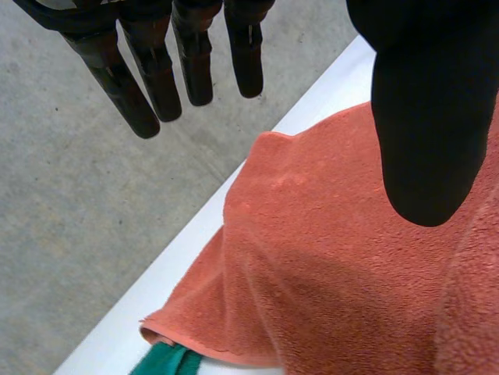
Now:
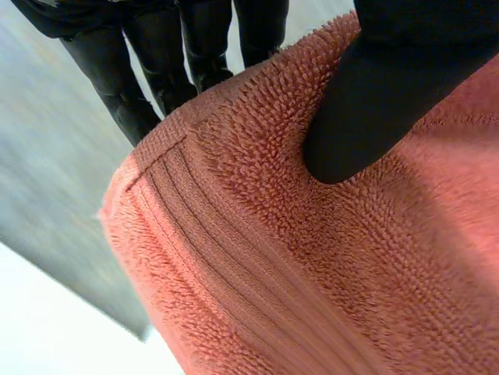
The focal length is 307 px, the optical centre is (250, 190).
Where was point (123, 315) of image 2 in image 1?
out of view
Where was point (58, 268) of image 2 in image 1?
out of view
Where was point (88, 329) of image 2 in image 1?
out of view
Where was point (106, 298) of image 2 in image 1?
out of view
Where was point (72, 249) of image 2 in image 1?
out of view
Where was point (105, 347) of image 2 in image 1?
out of view
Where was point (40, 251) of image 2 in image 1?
out of view
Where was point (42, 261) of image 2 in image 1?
out of view
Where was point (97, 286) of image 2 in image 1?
out of view
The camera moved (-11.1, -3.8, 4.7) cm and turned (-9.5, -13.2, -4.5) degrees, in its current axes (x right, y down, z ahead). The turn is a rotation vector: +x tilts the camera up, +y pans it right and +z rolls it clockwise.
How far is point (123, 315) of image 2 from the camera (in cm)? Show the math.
Same point in image 1: out of view, so can't triangulate
Depth by eye: about 59.0 cm
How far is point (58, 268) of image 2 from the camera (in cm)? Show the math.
Same point in image 1: out of view, so can't triangulate
Depth by eye: about 52.8 cm
